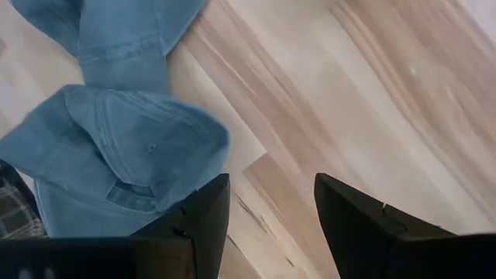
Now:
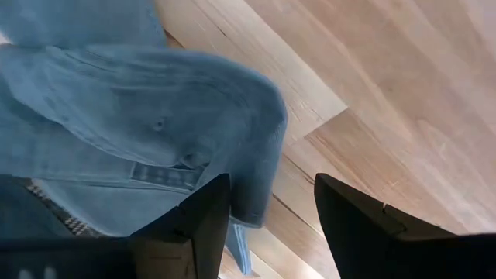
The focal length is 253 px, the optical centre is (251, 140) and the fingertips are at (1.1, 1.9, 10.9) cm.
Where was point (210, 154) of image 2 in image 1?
[172, 184]
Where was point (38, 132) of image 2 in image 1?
[58, 141]
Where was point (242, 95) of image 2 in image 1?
[208, 136]
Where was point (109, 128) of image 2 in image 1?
[123, 140]
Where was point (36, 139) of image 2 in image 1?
[54, 145]
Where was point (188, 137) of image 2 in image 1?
[163, 164]
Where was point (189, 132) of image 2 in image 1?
[165, 160]
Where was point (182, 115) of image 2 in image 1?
[166, 145]
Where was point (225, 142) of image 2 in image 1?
[187, 174]
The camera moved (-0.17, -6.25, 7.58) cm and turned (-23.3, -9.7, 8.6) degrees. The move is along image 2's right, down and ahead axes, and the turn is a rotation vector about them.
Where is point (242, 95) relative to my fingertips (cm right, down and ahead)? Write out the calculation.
Same point in image 1: (208, 136)
Lens distortion: small
With the camera's turn undone = (208, 136) rotated by (23.3, 9.7, -8.6) degrees = (241, 31)
Shift in y = 31 - 95 = -64 px
Pixels from centre = 31 - 140 = -109 px
Depth = (focal length · move down - pixels from centre · move ahead) / shift = (253 · (-6.25) - (-109) · 7.58) / (-64) = (-1581.25 - (-826.22)) / (-64) = -755.03 / (-64) = 11.8 cm
Right of the camera = (x - centre x) · depth / focal length = (242 - 251) · 11.8 / 253 = -0.4 cm
Down from the camera = (y - centre y) · depth / focal length = (95 - 140) · 11.8 / 253 = -2.1 cm
Offset = (right, down, depth) - fingertips = (-0.4, -2.1, 11.8) - (1.1, 1.9, 10.9) = (-1.5, -4.0, 0.9) cm
Between the fingers? no
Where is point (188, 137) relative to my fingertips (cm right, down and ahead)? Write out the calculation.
Same point in image 1: (163, 164)
Lens distortion: small
With the camera's turn undone = (163, 164) rotated by (23.3, 9.7, -8.6) degrees = (204, 70)
Shift in y = 70 - 137 = -67 px
Pixels from centre = 70 - 140 = -70 px
Depth = (focal length · move down - pixels from centre · move ahead) / shift = (253 · (-6.25) - (-70) · 7.58) / (-67) = (-1581.25 - (-530.6)) / (-67) = -1050.65 / (-67) = 15.7 cm
Right of the camera = (x - centre x) · depth / focal length = (188 - 251) · 15.7 / 253 = -3.9 cm
Down from the camera = (y - centre y) · depth / focal length = (137 - 140) · 15.7 / 253 = -0.2 cm
Offset = (right, down, depth) - fingertips = (-3.9, -0.2, 15.7) - (1.1, 1.9, 10.9) = (-5.0, -2.1, 4.8) cm
Between the fingers? no
